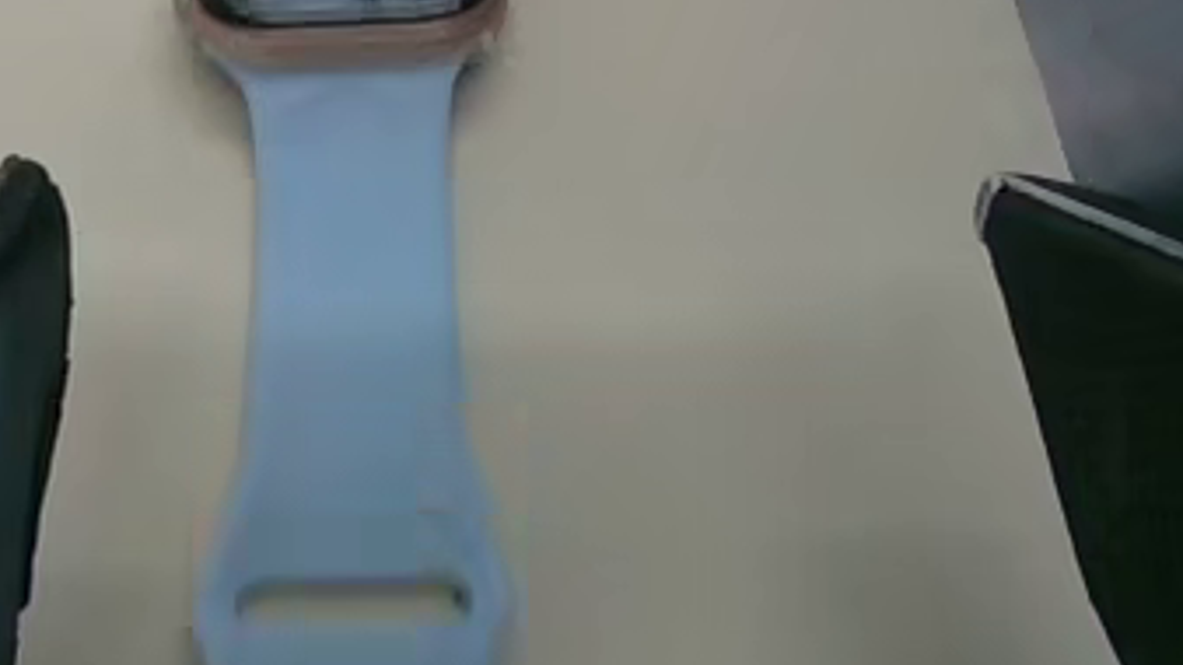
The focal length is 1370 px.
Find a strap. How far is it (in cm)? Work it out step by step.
Position in the image: (358, 593)
Endpoints: (229, 514), (488, 514)
Size in pixels = 488 − 229 = 259 px
Physical size ≈ 2.2 cm
Distance from the camera = focal length × physical size / size in pixels = 1370 × 2.2 / 259 = 11.6 cm
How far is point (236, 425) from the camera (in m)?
0.12
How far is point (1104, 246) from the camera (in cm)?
8.2
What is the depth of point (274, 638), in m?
0.11
